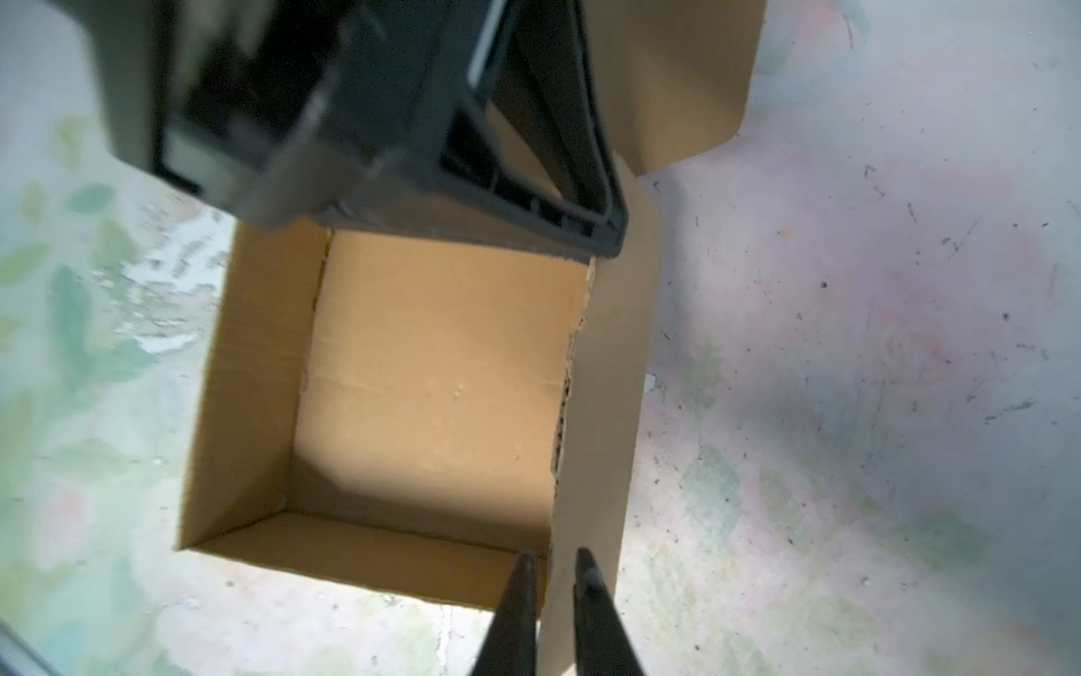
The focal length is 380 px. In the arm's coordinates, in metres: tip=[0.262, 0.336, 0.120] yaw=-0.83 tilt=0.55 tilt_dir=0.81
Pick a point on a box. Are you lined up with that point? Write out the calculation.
Box: pixel (418, 426)
Going straight down, the gripper lands at: (547, 546)
Error right in the picture ~ -0.072 m
Error up in the picture ~ 0.022 m
Picture right, in the arm's axes = (cos(yaw), sin(yaw)) = (cos(-0.83), sin(-0.83)) = (0.675, -0.738)
Picture up, in the arm's axes = (-sin(yaw), cos(yaw)) = (0.738, 0.675)
Move = error right * picture right + error up * picture up = -0.072 * (0.675, -0.738) + 0.022 * (0.738, 0.675) = (-0.032, 0.068) m
Goal = tip + move = (0.262, 0.336) + (-0.032, 0.068) = (0.230, 0.404) m
Length of the move = sqrt((-0.032)**2 + 0.068**2) = 0.075 m
Lined up (within 0.02 m)? 0.075 >= 0.02, so no
